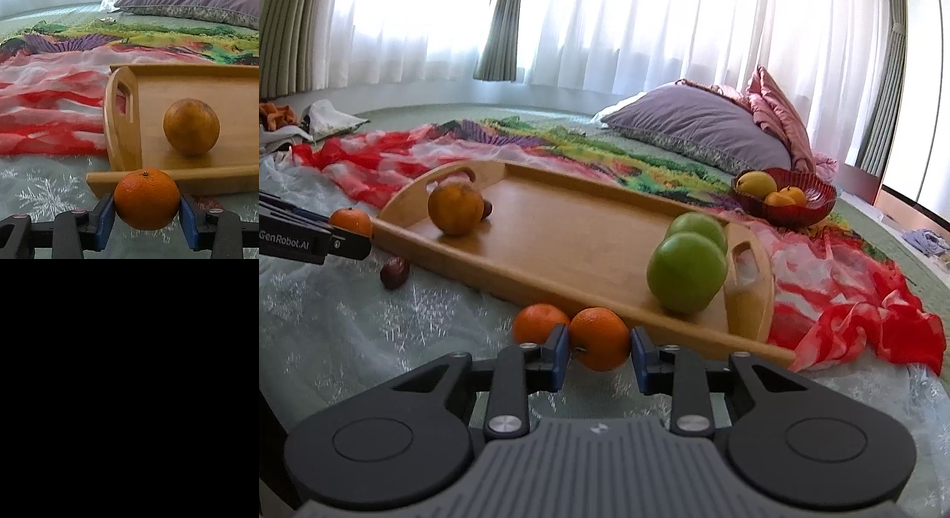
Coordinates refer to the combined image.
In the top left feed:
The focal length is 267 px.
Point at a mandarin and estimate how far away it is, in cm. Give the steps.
Location: (147, 199)
Edges: (114, 199), (180, 199)
Size in the image = 180 - 114 = 66 px
Physical size ≈ 3.4 cm
Depth = focal length * physical size / size in the image = 267 * 3.4 / 66 = 13.8 cm
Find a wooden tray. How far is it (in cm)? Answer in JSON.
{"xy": [257, 174], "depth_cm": 20.0}
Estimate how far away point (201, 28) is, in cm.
73.6
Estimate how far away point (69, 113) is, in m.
0.29
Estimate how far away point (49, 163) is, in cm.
24.0
